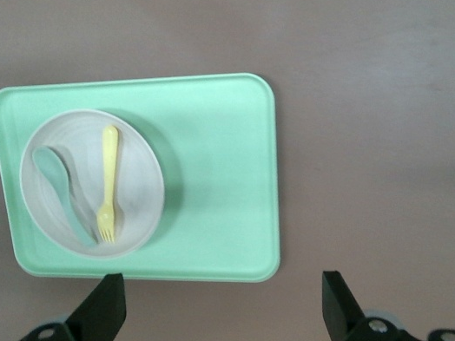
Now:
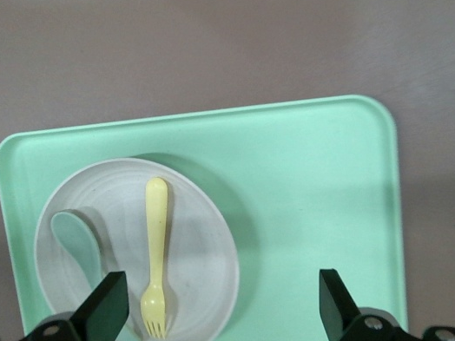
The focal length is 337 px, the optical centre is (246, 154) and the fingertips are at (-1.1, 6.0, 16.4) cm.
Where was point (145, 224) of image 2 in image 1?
[101, 158]
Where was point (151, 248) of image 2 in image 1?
[105, 176]
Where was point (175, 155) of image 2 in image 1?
[125, 110]
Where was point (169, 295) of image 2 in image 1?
[117, 211]
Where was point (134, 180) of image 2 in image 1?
[94, 126]
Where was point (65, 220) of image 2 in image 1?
[43, 154]
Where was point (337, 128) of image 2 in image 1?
[237, 97]
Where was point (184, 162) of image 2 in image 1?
[131, 115]
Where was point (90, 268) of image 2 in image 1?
[61, 190]
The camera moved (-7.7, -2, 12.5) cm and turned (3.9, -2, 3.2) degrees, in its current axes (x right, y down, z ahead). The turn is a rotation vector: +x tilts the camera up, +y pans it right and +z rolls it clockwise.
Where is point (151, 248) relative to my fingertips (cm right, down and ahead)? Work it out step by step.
In image 1: (105, 176)
Lens distortion: small
Corrected for the turn = (105, 176) rotated by (-3.9, 2, -3.2) degrees = (120, 206)
Disparity in y = 206 - 248 = -42 px
Pixels from centre = 206 - 154 = 52 px
Depth = (focal length * move down - pixels from centre * move ahead) / disparity = (337 * (-2) - 52 * 12.5) / (-42) = (-674 - 650) / (-42) = -1324 / (-42) = 31.5 cm
Right of the camera = (x - centre x) * depth / focal length = (151 - 246) * 31.5 / 337 = -8.9 cm
Down from the camera = (y - centre y) * depth / focal length = (248 - 154) * 31.5 / 337 = 8.8 cm
From the fingertips = (right, down, depth) - fingertips = (-8.9, 8.8, 31.5) - (-1.1, 6.0, 16.4) = (-7.8, 2.8, 15.1) cm
Between the fingers? no
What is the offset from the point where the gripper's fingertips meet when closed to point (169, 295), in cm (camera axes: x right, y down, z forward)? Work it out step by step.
In image 1: (117, 211)
Lens distortion: small
Corrected for the turn = (117, 211) rotated by (-3.9, 2, -3.2) degrees = (133, 241)
Disparity in y = 241 - 295 = -54 px
Pixels from centre = 241 - 154 = 87 px
Depth = (focal length * move down - pixels from centre * move ahead) / disparity = (337 * (-2) - 87 * 12.5) / (-54) = (-674 - 1087.5) / (-54) = -1761.5 / (-54) = 32.6 cm
Right of the camera = (x - centre x) * depth / focal length = (169 - 246) * 32.6 / 337 = -7.4 cm
Down from the camera = (y - centre y) * depth / focal length = (295 - 154) * 32.6 / 337 = 13.6 cm
From the fingertips = (right, down, depth) - fingertips = (-7.4, 13.6, 32.6) - (-1.1, 6.0, 16.4) = (-6.3, 7.6, 16.2) cm
Between the fingers? no
